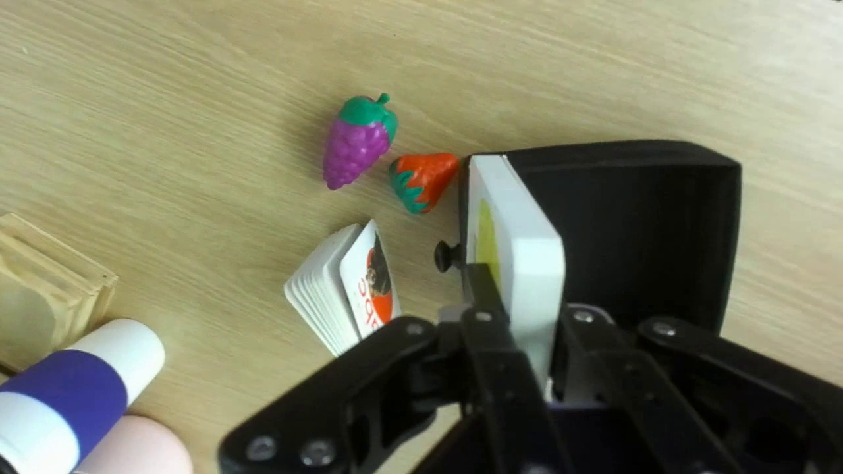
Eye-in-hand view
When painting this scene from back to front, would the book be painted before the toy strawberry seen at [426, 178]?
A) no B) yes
A) no
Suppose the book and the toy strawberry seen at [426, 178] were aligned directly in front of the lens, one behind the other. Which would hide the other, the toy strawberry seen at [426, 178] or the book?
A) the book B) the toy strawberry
A) the book
